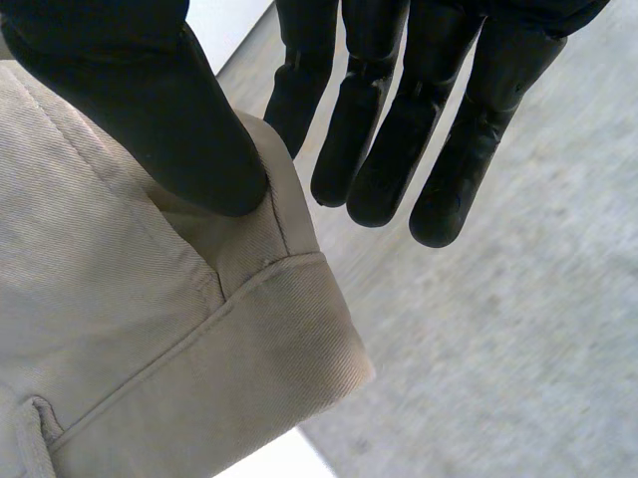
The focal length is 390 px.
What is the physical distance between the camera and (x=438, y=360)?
0.641 m

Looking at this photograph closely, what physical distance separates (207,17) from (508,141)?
665mm

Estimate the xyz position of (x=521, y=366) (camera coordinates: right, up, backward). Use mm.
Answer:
(314, -200, -593)

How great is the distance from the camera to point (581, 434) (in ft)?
1.805

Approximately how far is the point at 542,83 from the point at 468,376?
50.1 centimetres

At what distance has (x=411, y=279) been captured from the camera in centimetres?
68.0

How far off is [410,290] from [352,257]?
12.1cm

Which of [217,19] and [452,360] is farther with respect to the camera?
[217,19]

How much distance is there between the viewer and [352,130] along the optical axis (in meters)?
0.140

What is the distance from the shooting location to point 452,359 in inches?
24.94

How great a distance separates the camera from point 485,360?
614 mm

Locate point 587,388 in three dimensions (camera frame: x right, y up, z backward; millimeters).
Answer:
(390, -220, -557)

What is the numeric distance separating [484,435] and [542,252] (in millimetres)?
297

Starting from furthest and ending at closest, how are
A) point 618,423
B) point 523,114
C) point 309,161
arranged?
point 309,161 → point 523,114 → point 618,423

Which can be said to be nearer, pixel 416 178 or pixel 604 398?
pixel 604 398

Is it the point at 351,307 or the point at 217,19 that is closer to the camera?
the point at 351,307

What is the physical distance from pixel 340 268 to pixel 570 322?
37.4cm

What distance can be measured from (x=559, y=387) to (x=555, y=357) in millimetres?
44

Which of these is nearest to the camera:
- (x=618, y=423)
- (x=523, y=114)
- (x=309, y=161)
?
(x=618, y=423)

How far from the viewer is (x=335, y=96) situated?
2.622 ft

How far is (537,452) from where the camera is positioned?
1.860 ft

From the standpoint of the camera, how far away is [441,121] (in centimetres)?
71.0

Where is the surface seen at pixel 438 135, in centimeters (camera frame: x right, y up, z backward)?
(22.1, 18.0, -70.7)
